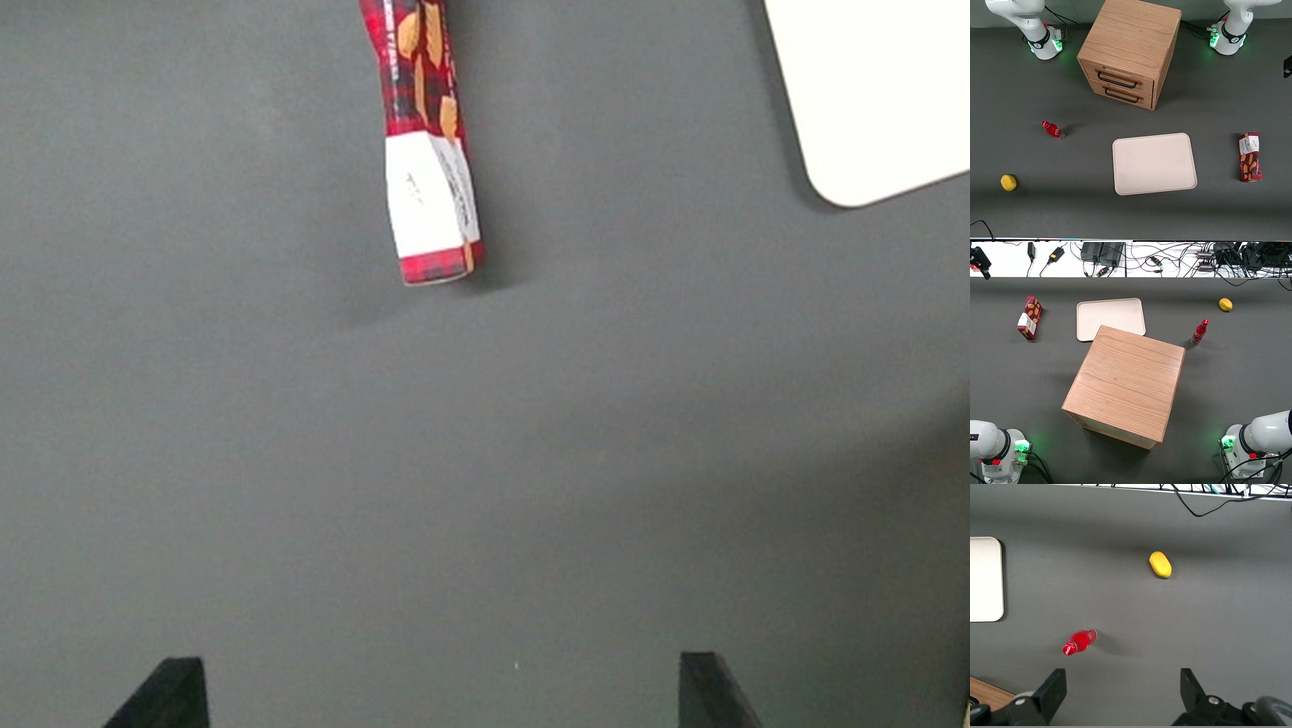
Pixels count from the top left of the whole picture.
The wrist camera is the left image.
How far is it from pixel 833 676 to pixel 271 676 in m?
0.486

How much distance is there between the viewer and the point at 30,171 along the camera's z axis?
2.024ft

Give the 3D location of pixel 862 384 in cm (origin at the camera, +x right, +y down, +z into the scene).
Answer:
(29.2, 1.6, 61.9)

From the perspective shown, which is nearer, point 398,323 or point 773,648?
point 398,323

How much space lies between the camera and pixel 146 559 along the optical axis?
2.237ft

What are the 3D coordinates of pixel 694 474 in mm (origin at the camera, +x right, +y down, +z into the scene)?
(169, 89, 641)

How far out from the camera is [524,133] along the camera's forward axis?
1.947 feet

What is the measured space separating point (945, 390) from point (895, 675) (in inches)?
9.84

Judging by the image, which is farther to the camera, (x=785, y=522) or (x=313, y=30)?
(x=785, y=522)

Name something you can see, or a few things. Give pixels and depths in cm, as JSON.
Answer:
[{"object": "tray", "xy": [950, 15], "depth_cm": 56.0}]

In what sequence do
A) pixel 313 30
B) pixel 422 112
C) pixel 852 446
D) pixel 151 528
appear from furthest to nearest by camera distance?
pixel 151 528
pixel 852 446
pixel 313 30
pixel 422 112

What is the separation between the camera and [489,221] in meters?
0.608

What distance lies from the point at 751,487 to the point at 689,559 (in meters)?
0.079

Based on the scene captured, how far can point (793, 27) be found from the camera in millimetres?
567

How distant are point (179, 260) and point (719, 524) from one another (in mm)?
474

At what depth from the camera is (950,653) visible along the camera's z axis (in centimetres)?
66.4

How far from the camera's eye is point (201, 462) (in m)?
0.660

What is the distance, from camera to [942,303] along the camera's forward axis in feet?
1.980
